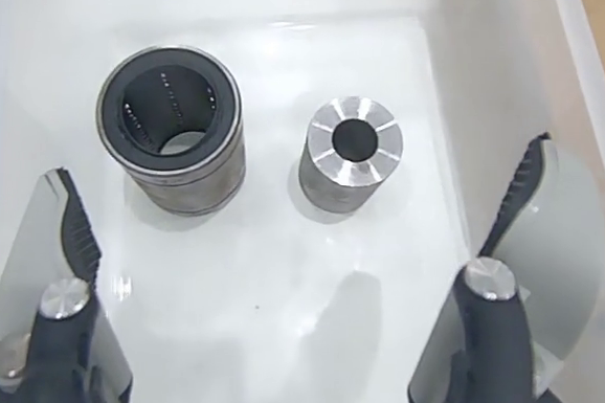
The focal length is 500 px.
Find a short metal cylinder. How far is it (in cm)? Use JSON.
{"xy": [171, 109], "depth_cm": 21.3}
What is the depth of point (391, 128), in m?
0.20
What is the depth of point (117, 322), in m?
0.22
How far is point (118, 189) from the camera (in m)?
0.24
